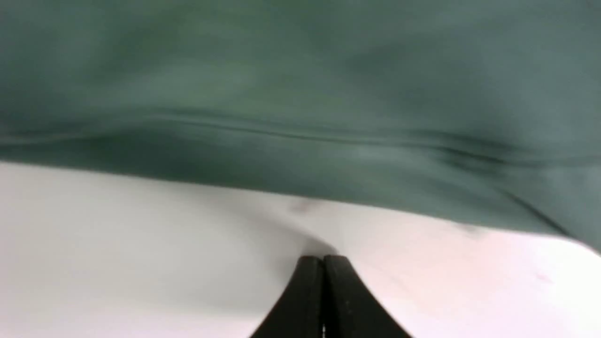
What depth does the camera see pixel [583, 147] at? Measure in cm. Maybe 11.5 centimeters.
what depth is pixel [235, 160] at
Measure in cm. That's 11.1 centimeters.
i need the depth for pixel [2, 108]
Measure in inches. Approximately 4.1 inches.
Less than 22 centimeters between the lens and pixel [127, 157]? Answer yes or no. yes
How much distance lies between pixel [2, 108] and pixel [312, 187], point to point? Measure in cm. Roughly 7.8 centimeters in a straight line.
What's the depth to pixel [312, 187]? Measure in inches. Maybe 4.5 inches.
